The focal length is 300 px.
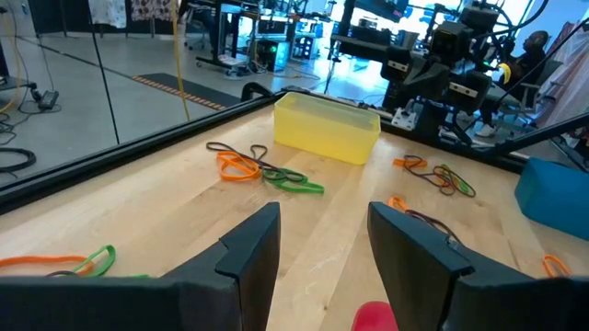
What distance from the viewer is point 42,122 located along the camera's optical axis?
2136mm

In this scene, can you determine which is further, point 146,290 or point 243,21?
point 243,21

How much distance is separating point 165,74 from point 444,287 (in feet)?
13.465

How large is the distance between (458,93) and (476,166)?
207mm

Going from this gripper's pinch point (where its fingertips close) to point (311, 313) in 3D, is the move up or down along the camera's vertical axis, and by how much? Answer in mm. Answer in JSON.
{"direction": "down", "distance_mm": 103}

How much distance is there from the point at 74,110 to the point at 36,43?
189.1cm

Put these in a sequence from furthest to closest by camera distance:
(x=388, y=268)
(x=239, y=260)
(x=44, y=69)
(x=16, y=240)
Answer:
(x=44, y=69) > (x=16, y=240) > (x=388, y=268) > (x=239, y=260)

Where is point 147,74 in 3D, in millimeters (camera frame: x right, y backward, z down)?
(-1779, -3531, -1128)

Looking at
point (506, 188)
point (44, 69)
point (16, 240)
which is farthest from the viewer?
point (44, 69)

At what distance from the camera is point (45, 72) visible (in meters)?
2.786

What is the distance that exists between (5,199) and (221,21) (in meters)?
4.743

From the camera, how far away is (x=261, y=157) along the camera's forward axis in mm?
477

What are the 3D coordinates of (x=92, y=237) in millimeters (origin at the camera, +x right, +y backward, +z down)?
(-189, -273, 64)

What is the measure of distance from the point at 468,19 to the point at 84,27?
17.186ft

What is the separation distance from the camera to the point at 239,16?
14.801 feet

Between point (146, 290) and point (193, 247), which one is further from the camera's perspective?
point (193, 247)

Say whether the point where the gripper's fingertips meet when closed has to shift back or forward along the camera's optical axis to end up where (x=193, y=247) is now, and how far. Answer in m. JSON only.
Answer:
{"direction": "forward", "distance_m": 0.177}

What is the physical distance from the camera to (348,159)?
0.517m

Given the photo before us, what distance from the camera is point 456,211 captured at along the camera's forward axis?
444 mm

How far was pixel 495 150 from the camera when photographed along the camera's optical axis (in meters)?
0.655

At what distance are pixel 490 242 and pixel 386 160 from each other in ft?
0.729

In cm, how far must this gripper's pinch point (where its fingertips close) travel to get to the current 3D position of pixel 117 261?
23.0

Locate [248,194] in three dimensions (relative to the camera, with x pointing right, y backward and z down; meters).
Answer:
(-0.061, -0.381, 0.033)

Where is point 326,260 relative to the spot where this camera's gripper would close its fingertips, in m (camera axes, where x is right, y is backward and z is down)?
(0.020, -0.196, 0.075)

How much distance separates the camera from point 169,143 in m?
0.450

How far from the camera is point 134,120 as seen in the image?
2.417 meters

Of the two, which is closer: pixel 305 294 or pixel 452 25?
pixel 305 294
